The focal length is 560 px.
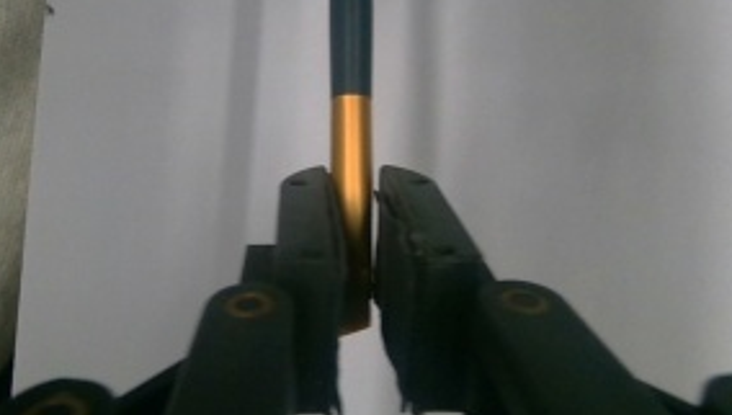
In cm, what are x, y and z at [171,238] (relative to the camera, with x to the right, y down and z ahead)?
(-6.0, 1.0, 16.7)

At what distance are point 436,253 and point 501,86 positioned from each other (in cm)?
10.5

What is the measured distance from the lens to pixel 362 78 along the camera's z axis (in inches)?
3.72

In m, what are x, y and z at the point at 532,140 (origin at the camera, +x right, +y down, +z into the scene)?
(0.048, -0.020, 0.169)

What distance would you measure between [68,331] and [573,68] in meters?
0.172

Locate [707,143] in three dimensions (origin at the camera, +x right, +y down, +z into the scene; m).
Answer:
(0.098, -0.019, 0.171)

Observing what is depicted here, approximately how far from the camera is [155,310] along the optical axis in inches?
6.58

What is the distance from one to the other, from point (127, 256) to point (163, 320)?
0.89 inches

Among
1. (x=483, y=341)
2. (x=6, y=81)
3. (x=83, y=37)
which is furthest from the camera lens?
(x=6, y=81)

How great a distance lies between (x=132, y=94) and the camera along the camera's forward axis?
0.542ft

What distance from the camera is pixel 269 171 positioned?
0.167 metres

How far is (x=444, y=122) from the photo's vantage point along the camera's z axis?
168 millimetres

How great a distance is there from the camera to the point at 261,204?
0.549 feet

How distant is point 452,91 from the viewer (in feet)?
0.552

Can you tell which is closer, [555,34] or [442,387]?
[442,387]

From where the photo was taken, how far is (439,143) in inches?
6.63

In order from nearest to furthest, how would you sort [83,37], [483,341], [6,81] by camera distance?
[483,341]
[83,37]
[6,81]

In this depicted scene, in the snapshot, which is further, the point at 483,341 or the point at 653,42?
the point at 653,42

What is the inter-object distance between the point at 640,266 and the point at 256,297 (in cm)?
13.7

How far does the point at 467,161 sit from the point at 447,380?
0.098 metres

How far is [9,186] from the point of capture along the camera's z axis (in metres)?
0.195

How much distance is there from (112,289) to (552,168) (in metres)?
0.137

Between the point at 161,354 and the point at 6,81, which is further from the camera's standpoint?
the point at 6,81
